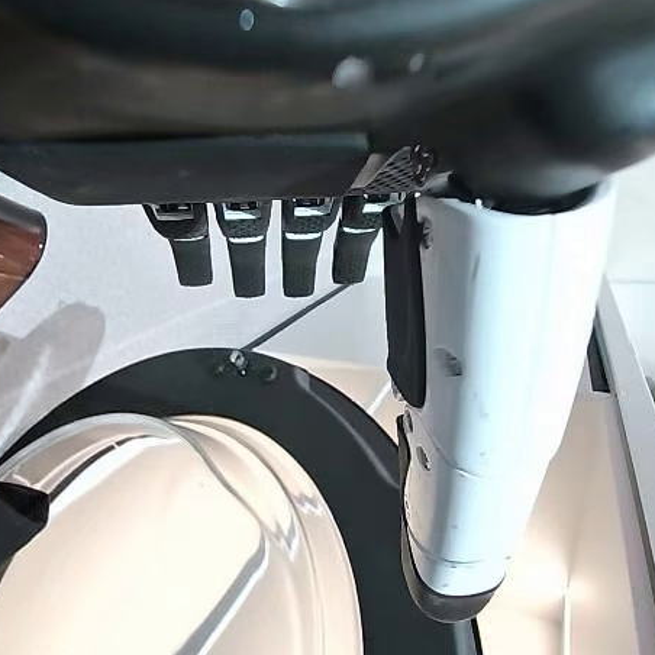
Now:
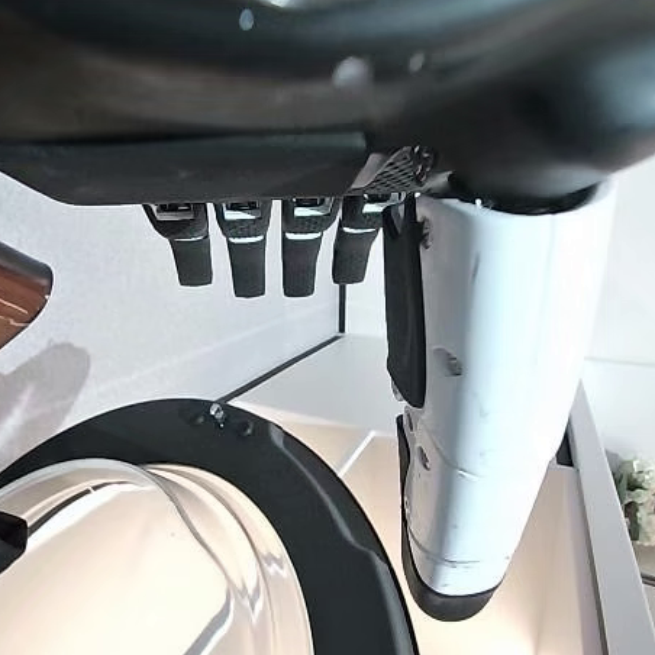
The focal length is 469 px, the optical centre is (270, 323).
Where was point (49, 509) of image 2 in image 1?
[74, 467]
